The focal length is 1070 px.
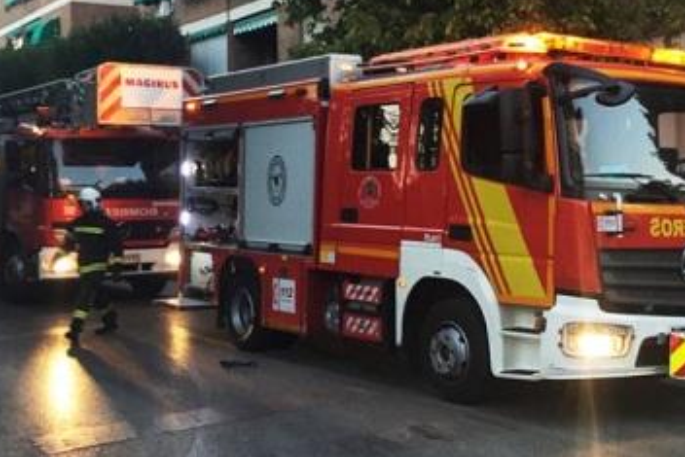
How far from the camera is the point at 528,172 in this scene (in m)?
7.48

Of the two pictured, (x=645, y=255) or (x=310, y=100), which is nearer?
(x=645, y=255)

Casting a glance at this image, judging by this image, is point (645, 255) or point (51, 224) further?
point (51, 224)

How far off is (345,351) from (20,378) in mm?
3213

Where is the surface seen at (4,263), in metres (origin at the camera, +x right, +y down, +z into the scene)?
(-4.89, 0.50, 15.65)

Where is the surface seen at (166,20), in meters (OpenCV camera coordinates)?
(-5.37, -6.35, 32.67)

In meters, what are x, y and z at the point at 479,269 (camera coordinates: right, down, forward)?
(1.02, 0.30, 7.98)

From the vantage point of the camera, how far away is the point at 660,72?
8.12 meters

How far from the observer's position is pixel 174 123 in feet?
49.2

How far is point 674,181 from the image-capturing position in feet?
25.2

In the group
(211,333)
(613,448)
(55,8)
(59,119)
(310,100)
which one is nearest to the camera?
(613,448)

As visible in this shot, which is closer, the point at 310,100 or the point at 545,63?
the point at 545,63

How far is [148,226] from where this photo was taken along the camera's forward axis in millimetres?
14828

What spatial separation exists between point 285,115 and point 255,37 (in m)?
21.0

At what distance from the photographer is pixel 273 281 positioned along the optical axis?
1046 centimetres

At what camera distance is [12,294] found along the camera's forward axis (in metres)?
16.3

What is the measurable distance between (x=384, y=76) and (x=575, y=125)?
2.21 meters

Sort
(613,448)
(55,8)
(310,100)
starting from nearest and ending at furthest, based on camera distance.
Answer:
(613,448)
(310,100)
(55,8)

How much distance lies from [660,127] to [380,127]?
2390 mm

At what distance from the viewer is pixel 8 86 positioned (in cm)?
3482

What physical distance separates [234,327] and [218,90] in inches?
104

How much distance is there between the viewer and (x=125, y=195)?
14.7 m

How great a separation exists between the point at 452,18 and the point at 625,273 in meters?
6.46
